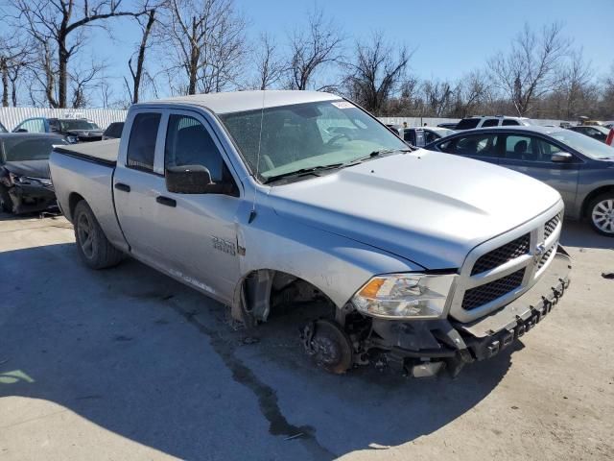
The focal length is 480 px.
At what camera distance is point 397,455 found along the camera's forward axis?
8.64 feet

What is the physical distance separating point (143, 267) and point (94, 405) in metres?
2.90

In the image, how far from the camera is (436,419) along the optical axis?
293 cm

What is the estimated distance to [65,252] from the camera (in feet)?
22.2

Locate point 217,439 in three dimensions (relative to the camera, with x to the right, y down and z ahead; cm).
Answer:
(-53, 123, 283)

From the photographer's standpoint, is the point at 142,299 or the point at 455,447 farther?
the point at 142,299

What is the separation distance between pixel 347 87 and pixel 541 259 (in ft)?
106

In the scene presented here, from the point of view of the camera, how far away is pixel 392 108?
3912 centimetres

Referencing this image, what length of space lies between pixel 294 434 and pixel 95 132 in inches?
837

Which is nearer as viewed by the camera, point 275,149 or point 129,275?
point 275,149

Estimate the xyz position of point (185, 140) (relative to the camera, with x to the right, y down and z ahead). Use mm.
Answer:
(-1018, -752, 4039)

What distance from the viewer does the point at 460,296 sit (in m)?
2.62

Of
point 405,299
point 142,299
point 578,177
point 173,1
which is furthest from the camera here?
point 173,1

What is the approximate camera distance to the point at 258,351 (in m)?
3.82

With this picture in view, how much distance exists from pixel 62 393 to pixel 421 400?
245cm

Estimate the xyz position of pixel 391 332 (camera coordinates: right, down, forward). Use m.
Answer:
(0.47, 0.57, 2.69)

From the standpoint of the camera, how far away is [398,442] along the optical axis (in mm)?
2742

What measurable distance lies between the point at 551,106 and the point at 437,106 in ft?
41.3

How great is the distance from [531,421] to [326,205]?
5.84ft

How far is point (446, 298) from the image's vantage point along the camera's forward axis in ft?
8.49

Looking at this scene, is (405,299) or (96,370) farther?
(96,370)

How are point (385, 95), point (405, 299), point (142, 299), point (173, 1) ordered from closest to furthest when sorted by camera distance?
1. point (405, 299)
2. point (142, 299)
3. point (173, 1)
4. point (385, 95)

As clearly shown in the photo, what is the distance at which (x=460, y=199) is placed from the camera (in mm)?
2994
